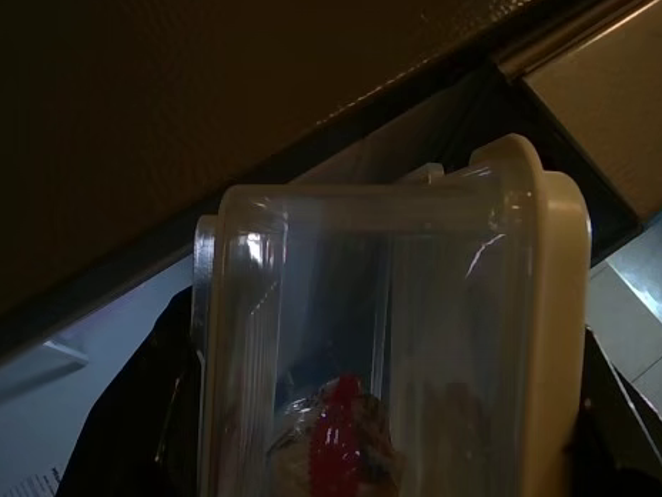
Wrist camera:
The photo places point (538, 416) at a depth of 0.071 meters.
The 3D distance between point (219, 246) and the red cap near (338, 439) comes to 0.033 meters.
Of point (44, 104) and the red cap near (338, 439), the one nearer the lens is the red cap near (338, 439).
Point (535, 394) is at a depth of 0.071 meters.
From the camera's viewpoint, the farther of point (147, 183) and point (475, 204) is point (147, 183).
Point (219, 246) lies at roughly 0.086 meters from the camera.
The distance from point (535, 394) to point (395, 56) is 0.132 meters.
